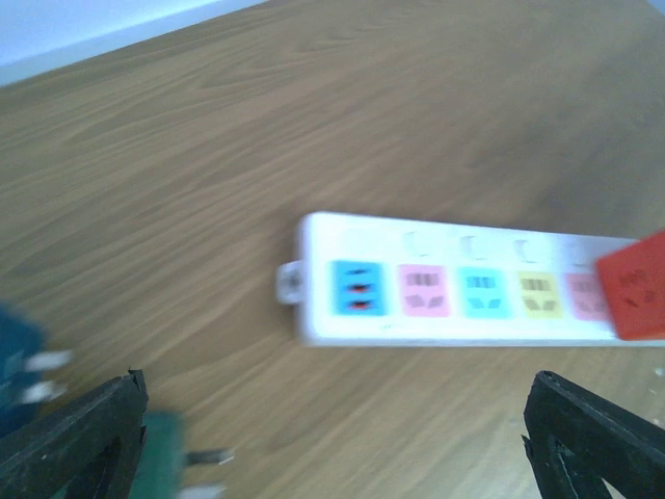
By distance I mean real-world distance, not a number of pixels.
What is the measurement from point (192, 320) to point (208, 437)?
65 mm

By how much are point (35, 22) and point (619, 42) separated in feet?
1.937

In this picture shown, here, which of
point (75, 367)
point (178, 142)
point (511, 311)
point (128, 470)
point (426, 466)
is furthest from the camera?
point (178, 142)

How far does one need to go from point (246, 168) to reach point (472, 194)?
18.0cm

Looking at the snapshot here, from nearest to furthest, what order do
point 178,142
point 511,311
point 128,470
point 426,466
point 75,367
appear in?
point 128,470 < point 75,367 < point 426,466 < point 511,311 < point 178,142

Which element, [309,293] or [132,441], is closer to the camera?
[132,441]

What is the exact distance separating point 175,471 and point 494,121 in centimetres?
36.4

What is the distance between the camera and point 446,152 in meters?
0.342

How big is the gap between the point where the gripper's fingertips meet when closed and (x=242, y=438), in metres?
0.152

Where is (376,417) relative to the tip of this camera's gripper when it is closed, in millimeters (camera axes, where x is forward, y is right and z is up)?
(148, 27, -64)

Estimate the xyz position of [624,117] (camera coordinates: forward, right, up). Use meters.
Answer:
(0.424, 0.309, 0.143)

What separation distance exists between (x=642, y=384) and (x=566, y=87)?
11.64 inches

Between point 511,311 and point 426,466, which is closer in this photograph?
point 426,466

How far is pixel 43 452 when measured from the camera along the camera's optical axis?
0.065 meters

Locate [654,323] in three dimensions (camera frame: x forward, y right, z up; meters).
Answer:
(0.251, 0.201, -0.043)

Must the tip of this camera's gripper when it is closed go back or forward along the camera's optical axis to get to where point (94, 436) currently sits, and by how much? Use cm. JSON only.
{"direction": "back", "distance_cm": 1.8}

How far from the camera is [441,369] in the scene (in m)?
0.265

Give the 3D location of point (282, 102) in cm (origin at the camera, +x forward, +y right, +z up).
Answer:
(32.0, -3.8, 11.9)

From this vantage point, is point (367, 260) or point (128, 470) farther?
point (367, 260)

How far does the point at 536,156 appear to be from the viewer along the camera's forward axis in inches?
14.46

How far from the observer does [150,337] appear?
231mm

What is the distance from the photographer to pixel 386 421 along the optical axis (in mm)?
244

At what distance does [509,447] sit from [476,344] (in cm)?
6.6

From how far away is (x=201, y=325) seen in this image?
0.240m

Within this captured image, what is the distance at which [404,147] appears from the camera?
0.333 m

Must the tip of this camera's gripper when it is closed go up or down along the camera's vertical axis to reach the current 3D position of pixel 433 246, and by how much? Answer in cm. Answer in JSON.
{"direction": "up", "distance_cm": 3.9}

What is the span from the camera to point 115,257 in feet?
0.799
